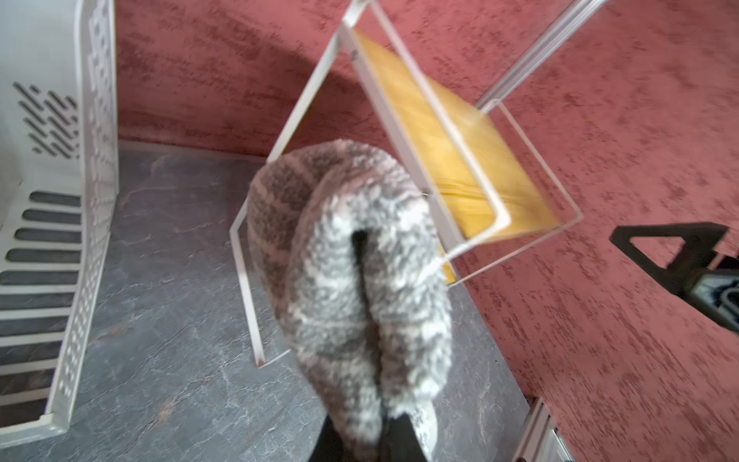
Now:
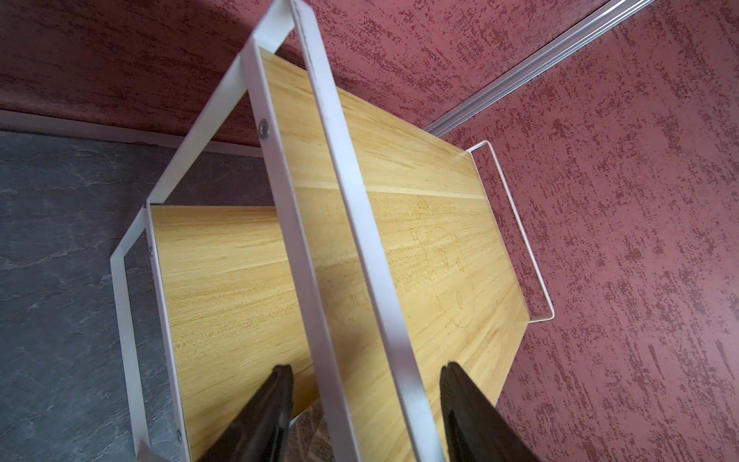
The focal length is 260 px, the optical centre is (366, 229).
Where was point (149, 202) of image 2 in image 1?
[268, 161]
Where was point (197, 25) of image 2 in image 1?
[280, 66]
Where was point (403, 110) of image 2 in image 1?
hidden
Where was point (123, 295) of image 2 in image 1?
[239, 255]
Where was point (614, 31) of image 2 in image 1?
[600, 10]
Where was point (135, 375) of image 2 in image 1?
[251, 310]
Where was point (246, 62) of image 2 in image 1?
[340, 32]
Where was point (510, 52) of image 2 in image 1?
[509, 48]
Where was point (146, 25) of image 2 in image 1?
[251, 71]
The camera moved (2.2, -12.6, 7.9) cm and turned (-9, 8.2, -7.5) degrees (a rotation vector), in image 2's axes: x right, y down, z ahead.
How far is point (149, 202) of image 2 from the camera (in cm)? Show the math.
In image 1: (268, 161)
Lens distortion: small
With the camera's turn undone = (268, 161) rotated by (9, -8.2, 7.5) degrees = (229, 92)
Shift in y = 92 − 202 = -110 px
Pixels from centre = 92 − 229 = -137 px
Depth = (focal length × move down − pixels from centre × move ahead) ÷ shift = (260 × (-12.6) − (-137) × 7.9) ÷ (-110) = (-3276 − (-1082.3)) ÷ (-110) = -2193.7 ÷ (-110) = 19.9 cm
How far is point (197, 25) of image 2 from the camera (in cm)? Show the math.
In image 1: (280, 66)
Lens distortion: small, but non-square pixels can throw off triangulation
Estimated depth ≈ 27.7 cm
